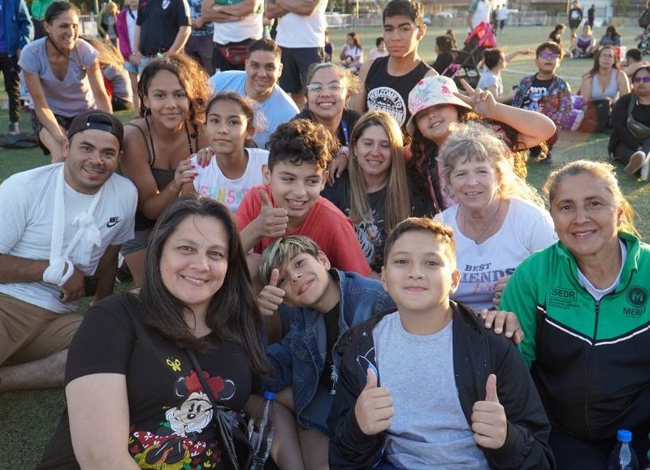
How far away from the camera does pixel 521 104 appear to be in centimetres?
890

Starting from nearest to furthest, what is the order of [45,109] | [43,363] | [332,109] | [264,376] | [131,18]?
[264,376], [43,363], [332,109], [45,109], [131,18]

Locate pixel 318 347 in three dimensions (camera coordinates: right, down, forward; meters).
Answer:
(-0.03, 0.51, 2.95)

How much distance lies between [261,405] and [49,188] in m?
1.69

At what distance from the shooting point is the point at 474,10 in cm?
1753

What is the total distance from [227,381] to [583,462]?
139cm

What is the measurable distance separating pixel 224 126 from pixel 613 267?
248 cm

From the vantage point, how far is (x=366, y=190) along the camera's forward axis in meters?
4.13

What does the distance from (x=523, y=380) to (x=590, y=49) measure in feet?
72.4

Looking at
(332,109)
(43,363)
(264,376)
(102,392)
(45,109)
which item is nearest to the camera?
(102,392)

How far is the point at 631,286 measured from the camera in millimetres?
2455

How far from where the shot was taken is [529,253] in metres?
3.22

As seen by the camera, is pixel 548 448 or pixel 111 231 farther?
pixel 111 231

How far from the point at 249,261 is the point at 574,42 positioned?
22157 millimetres

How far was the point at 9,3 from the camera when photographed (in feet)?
29.9

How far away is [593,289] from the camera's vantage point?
8.25 ft

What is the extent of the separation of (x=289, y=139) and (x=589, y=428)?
2.04 metres

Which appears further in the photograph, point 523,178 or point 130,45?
point 130,45

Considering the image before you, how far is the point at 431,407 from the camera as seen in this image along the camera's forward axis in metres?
2.29

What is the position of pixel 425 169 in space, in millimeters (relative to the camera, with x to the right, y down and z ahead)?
(645, -423, 4207)

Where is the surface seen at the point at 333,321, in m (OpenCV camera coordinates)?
(0.04, 0.40, 2.98)

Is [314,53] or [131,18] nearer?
[314,53]

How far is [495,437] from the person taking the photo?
204 cm
